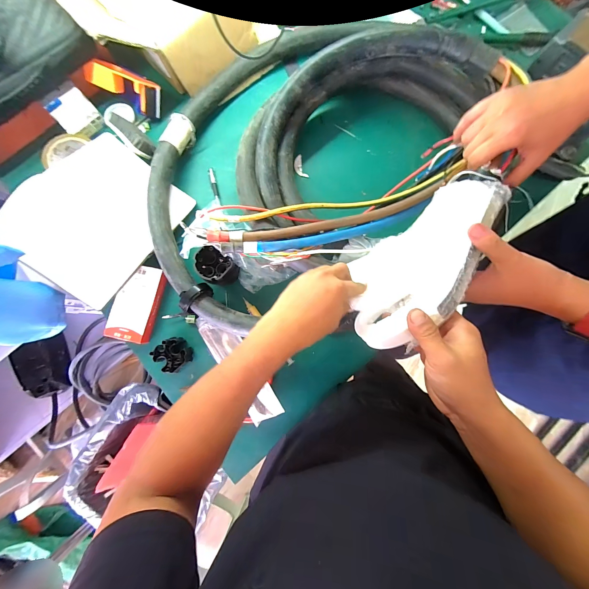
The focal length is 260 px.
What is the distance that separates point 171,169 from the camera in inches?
20.83

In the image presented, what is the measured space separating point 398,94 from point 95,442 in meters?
1.244

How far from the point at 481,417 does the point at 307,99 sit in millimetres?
587

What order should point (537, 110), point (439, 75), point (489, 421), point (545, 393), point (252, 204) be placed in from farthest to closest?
point (545, 393)
point (439, 75)
point (252, 204)
point (537, 110)
point (489, 421)

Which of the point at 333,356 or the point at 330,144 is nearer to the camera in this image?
the point at 333,356

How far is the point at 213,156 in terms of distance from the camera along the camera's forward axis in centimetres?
57.3

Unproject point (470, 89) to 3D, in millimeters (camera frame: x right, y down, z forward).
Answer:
(335, -391, 496)

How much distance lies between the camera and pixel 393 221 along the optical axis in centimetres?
46.5

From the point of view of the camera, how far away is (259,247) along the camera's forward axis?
1.371 feet

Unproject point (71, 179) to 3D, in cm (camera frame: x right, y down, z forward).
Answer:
(-44.4, -22.8, 51.8)

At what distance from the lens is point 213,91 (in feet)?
1.795

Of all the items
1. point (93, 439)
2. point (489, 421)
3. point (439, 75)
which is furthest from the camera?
point (93, 439)

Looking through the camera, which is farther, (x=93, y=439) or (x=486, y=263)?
(x=93, y=439)

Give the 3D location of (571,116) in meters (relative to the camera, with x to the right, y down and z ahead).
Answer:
(0.336, -0.217, 0.317)

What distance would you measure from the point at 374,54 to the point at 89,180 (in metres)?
0.621

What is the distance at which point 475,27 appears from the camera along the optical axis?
0.603m

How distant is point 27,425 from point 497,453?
1954 millimetres

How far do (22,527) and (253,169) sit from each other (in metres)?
2.234

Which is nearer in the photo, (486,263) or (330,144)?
(486,263)

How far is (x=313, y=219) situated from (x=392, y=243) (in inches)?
6.74

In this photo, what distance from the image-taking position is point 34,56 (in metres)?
0.462

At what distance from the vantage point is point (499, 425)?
247 mm

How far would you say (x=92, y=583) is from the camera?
18.3 centimetres
